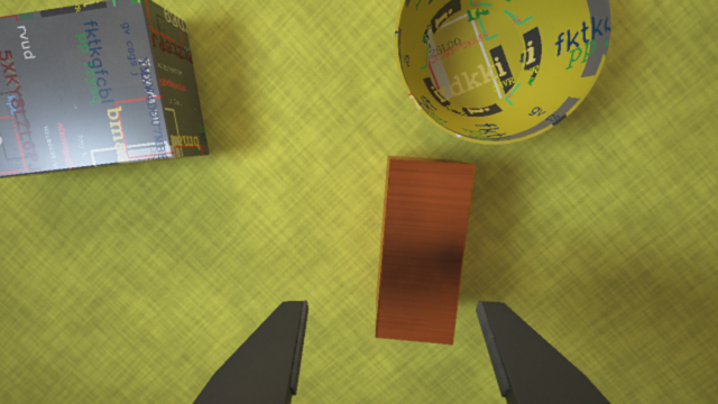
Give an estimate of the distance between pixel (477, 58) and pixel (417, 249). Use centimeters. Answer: 9.9 cm
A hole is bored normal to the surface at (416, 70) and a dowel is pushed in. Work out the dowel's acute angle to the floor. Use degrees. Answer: 32°
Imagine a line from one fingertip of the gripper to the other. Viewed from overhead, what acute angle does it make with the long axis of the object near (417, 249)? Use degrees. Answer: 86°
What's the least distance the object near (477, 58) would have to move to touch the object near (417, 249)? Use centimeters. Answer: 0.9 cm
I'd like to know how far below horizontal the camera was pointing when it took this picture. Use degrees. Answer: 80°
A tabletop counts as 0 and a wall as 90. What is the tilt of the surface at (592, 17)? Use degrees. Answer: 75°
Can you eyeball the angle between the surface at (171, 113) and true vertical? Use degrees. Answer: 1°
